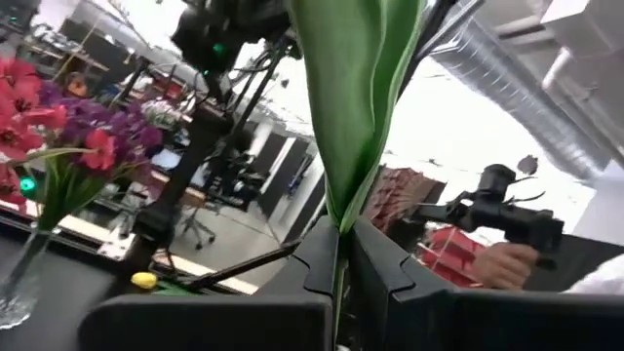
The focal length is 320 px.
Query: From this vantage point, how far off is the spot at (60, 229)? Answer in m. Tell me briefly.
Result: Looks like 0.7 metres.
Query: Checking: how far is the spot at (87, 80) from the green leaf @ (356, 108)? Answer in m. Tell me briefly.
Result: Approximately 5.8 metres.
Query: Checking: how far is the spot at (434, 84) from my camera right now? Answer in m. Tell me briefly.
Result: Estimated at 3.6 metres.
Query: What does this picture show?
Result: It shows a black gripper holding something green and leafy near a vase of colorful flowers in a busy indoor workspace.
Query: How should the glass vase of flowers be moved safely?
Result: Grip the glass vase gently but firmly, keep it upright, and avoid crushing the blooms.
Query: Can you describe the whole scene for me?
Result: In the foreground, black gripper fingers pinch a long green leaf or stem that rises to the top of the view. To the left, red and purple flowers stand in a clear glass vase on a dark surface, while a hand at the right holds a black device. Behind them is a tilted view of a workshop-like room with desks, chairs, black equipment and a large silver duct overhead.
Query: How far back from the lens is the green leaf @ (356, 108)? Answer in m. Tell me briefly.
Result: Maybe 0.1 metres.
